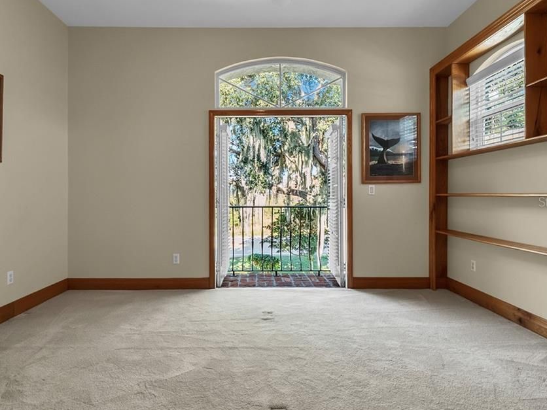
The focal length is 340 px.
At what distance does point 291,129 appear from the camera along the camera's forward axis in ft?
21.5

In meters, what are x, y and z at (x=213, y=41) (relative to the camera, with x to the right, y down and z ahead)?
(-0.68, -1.85, 3.75)

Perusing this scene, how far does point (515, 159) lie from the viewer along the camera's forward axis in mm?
2839

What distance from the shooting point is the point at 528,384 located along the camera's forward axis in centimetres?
191

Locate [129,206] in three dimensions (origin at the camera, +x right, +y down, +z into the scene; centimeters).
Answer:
(-163, 2, 373)

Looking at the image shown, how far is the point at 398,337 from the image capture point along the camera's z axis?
2.52 meters

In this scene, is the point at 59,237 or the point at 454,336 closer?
the point at 454,336

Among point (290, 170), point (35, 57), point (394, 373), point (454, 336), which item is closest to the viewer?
point (394, 373)

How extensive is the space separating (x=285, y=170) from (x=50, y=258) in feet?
14.2

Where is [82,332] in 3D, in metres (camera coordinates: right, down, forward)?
(-1.47, 0.98, 2.54)

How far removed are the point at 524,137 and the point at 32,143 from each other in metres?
4.22

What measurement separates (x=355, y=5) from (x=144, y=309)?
360cm

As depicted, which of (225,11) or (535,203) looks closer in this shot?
(535,203)

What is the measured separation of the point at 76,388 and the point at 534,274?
128 inches

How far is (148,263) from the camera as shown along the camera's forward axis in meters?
3.75

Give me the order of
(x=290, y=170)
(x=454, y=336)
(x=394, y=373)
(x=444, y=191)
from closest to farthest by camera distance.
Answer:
1. (x=394, y=373)
2. (x=454, y=336)
3. (x=444, y=191)
4. (x=290, y=170)

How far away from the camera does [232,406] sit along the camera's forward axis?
1667mm

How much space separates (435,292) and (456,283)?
9.2 inches

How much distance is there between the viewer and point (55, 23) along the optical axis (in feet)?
11.3

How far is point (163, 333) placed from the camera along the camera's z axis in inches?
99.8

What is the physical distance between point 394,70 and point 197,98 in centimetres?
225

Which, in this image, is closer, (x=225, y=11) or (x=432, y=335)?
(x=432, y=335)

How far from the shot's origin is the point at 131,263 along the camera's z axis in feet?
12.3
